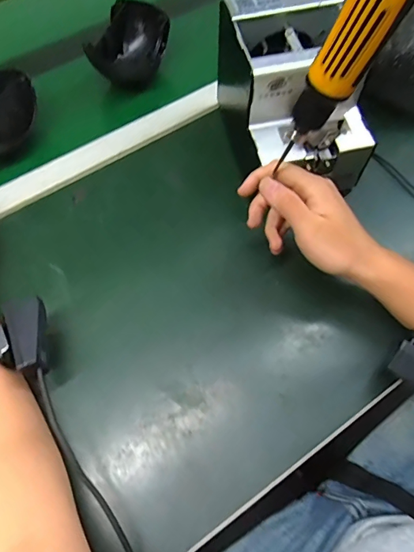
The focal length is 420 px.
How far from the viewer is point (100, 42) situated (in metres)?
0.540

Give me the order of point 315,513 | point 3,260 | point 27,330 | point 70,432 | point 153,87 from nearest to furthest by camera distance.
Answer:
point 27,330 < point 70,432 < point 3,260 < point 315,513 < point 153,87

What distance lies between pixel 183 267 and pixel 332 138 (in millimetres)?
214

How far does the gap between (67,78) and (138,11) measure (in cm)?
14.7

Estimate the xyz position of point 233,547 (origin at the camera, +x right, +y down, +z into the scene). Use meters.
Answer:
(0.029, 0.294, 0.472)

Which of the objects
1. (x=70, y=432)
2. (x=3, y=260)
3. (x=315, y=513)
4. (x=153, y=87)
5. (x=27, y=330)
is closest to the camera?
(x=27, y=330)

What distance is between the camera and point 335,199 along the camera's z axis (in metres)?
0.387

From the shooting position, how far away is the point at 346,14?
0.237 m

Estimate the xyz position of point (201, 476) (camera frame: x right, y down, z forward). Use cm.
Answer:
(-0.5, 17.3, 37.2)

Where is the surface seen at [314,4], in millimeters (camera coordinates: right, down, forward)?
(112, -285, 432)

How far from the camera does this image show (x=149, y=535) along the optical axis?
0.353 metres

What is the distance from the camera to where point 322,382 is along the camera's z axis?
0.409m

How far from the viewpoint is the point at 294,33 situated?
430mm

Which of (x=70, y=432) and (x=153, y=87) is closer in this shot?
(x=70, y=432)

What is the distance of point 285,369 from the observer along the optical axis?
424 mm

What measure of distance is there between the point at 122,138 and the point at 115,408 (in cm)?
35.3

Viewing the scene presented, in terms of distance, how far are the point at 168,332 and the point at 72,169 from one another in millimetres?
246

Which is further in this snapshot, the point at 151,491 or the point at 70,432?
the point at 70,432

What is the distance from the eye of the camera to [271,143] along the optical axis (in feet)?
1.489

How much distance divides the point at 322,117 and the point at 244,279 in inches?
7.95

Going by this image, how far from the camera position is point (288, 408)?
15.65 inches

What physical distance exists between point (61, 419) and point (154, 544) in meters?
0.141

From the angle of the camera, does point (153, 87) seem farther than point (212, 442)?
Yes
